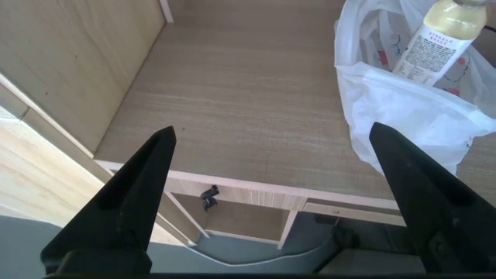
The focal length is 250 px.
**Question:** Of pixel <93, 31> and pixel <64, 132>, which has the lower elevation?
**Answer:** pixel <64, 132>

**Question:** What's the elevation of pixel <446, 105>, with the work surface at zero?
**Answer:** approximately 0.12 m

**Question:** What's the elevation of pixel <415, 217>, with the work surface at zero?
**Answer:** approximately 0.23 m

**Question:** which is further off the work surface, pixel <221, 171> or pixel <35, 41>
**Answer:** pixel <35, 41>

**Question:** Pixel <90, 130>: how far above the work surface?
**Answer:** approximately 0.03 m

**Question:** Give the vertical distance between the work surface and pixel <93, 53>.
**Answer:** approximately 0.09 m

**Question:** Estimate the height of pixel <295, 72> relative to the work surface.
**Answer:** approximately 0.00 m

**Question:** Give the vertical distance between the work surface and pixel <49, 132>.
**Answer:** approximately 0.07 m

